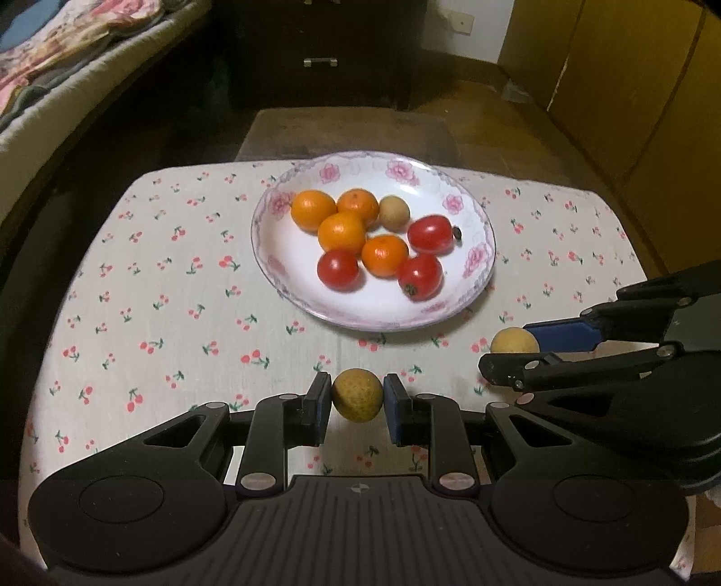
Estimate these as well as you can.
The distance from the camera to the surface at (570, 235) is 30.1 centimeters.
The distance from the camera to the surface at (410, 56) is 76.7 centimeters.
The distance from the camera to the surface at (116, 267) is 24.3 centimeters.
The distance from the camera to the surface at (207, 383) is 20.3 centimeters.
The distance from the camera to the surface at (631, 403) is 7.1 centimeters.
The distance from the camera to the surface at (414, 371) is 22.2 centimeters.
